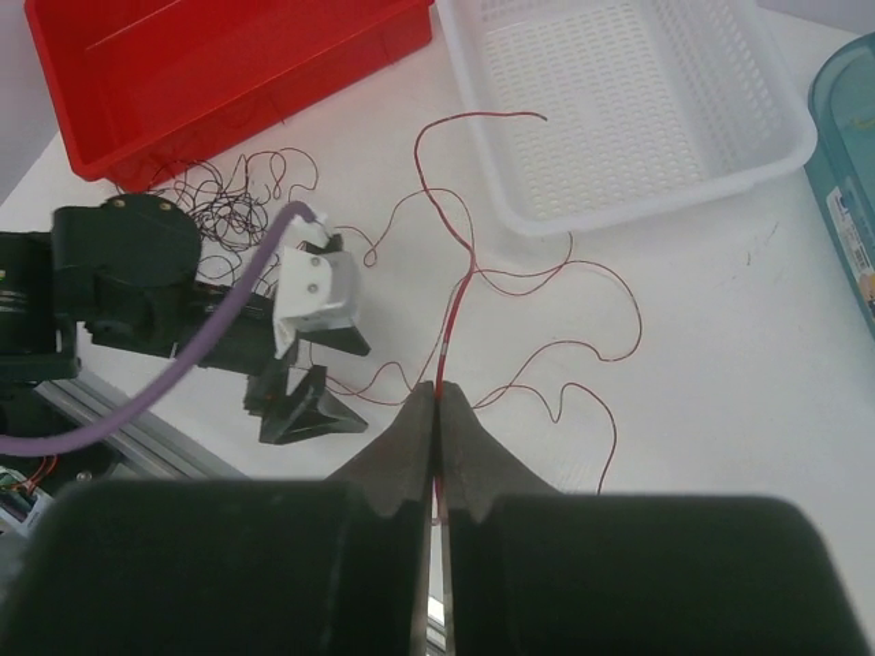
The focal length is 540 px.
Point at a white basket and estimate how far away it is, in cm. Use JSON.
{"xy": [673, 105], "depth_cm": 56.0}
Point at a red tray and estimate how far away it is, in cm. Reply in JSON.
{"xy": [162, 82], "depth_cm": 67.7}
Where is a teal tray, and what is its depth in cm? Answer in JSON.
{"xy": [840, 170], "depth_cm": 45.1}
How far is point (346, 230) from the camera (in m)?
0.580
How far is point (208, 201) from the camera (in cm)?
61.5
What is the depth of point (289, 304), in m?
0.319
